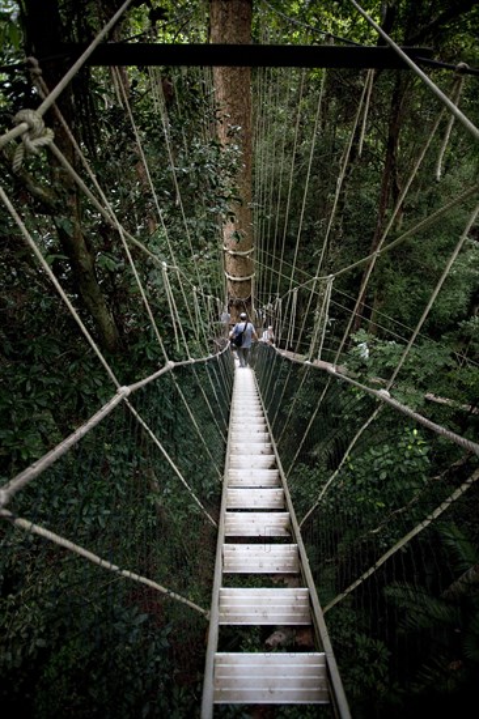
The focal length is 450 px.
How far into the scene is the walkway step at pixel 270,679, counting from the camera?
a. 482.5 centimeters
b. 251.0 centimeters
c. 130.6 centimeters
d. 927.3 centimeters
c.
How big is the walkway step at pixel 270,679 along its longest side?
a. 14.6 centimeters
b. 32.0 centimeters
b.
